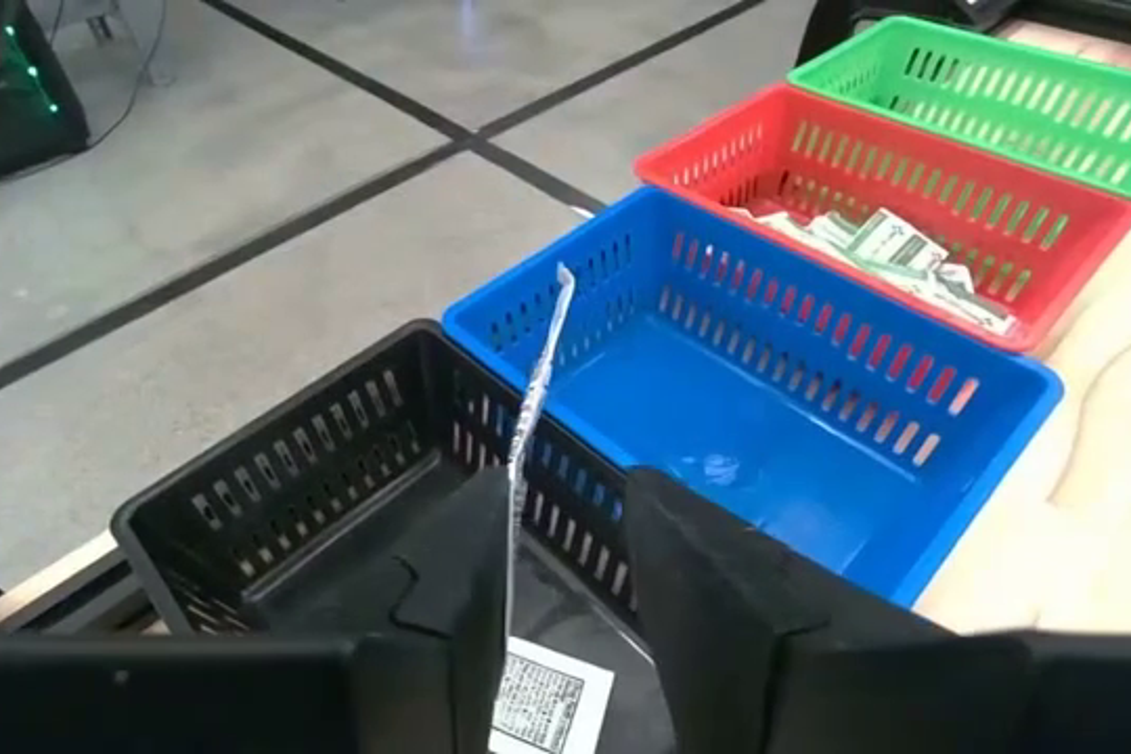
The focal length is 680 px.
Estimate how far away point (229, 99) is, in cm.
246.9
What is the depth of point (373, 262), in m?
1.766
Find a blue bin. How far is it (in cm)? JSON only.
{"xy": [752, 378], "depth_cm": 26.8}
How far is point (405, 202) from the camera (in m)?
1.945
